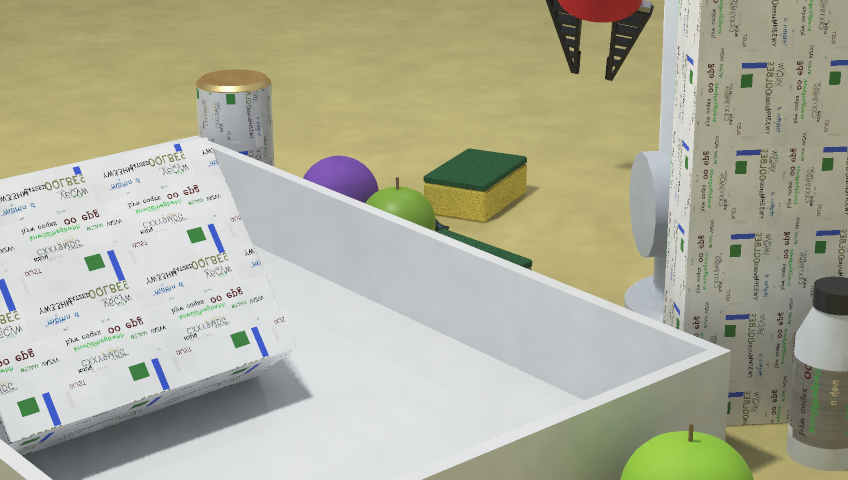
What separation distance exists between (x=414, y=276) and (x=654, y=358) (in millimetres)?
238

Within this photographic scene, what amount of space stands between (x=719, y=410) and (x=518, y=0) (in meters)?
1.372

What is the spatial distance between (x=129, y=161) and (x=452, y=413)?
0.269m

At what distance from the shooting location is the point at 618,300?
124.3 centimetres

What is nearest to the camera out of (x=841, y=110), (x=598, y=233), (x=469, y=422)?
(x=841, y=110)

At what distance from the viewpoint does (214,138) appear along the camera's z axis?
1395mm

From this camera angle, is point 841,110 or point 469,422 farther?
point 469,422

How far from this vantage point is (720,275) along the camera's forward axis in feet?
3.297

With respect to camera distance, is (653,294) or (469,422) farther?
(653,294)

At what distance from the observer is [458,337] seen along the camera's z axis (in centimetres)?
116.5

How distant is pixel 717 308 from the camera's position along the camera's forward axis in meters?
1.013

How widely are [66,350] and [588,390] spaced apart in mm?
341

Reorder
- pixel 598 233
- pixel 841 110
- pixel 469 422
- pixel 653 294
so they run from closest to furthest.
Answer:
pixel 841 110, pixel 469 422, pixel 653 294, pixel 598 233

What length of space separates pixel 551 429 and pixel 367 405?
0.214 m

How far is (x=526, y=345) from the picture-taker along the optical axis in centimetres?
110.7

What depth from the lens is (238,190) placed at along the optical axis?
1.353 meters

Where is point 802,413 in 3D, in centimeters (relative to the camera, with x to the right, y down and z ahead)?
(23.2, 10.6, 98.4)

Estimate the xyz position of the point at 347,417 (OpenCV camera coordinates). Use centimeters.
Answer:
(-5.0, 11.6, 105.2)

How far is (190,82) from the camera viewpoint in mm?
1867

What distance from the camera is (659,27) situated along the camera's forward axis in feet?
6.944

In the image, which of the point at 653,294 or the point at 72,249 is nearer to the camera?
the point at 72,249

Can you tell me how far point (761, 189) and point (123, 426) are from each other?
0.434 meters

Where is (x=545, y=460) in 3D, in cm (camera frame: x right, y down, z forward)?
(6.7, 12.2, 88.7)
